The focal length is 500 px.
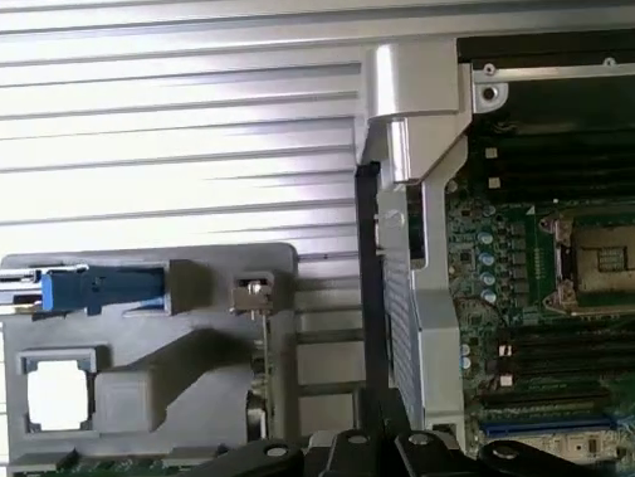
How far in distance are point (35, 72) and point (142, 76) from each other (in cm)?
8.1

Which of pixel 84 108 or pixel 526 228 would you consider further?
pixel 84 108

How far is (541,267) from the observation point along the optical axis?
347 millimetres

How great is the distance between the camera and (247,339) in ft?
1.198

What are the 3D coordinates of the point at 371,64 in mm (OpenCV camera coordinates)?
(23, -72, 209)

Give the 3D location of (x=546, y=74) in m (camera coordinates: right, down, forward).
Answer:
(0.094, -0.067, 0.202)

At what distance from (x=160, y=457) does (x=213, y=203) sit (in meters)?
0.191

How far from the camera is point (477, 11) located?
1.226 ft

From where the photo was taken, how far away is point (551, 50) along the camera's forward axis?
0.201 meters

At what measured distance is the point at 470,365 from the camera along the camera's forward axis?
13.60 inches

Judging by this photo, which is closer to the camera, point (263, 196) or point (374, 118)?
point (374, 118)

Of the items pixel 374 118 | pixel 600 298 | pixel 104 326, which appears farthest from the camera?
pixel 104 326

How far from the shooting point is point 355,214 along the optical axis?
0.374m

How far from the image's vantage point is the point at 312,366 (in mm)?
371

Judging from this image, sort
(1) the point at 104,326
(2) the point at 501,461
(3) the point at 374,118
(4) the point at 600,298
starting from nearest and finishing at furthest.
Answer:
1. (2) the point at 501,461
2. (3) the point at 374,118
3. (4) the point at 600,298
4. (1) the point at 104,326

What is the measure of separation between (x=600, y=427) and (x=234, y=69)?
374mm

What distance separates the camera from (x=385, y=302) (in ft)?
1.131

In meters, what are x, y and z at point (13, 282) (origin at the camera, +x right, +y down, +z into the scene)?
(-0.135, 0.020, 0.222)

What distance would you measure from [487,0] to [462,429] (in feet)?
1.047

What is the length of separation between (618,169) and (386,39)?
19.3 centimetres

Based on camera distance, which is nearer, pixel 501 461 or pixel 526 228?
pixel 501 461

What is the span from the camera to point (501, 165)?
348mm

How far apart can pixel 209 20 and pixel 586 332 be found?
361 millimetres
